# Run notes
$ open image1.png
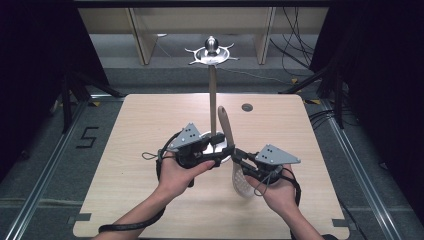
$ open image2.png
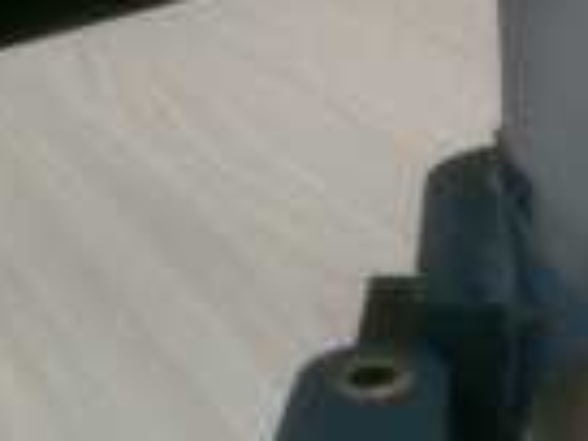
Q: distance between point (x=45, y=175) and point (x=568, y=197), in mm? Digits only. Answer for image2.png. 380
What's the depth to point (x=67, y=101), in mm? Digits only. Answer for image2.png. 492
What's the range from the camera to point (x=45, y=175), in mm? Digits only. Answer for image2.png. 442
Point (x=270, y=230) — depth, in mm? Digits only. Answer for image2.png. 394
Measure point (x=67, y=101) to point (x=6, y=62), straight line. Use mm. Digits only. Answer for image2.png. 60
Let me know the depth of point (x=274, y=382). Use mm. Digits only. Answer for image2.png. 328
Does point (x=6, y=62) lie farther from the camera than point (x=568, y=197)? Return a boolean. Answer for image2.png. True
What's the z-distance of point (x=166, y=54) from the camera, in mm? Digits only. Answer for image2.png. 527
